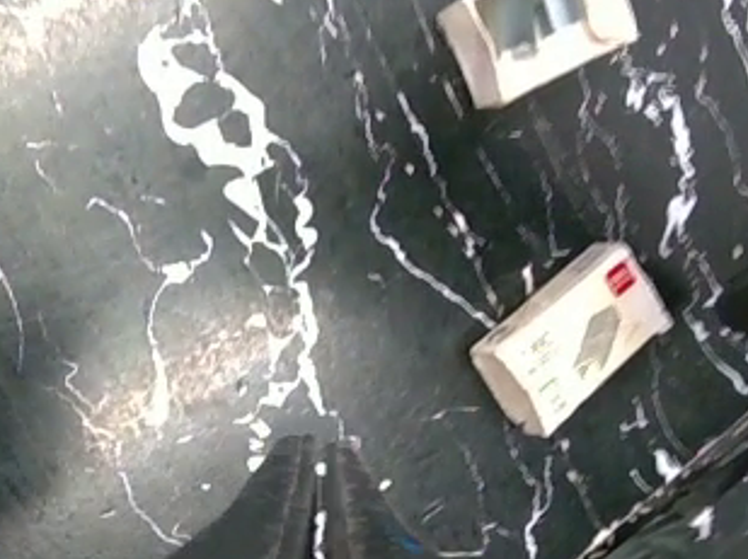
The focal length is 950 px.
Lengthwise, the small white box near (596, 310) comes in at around 5.8 centimeters.
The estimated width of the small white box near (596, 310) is 3.3 centimeters.
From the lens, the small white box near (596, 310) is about 27.8 centimeters away.
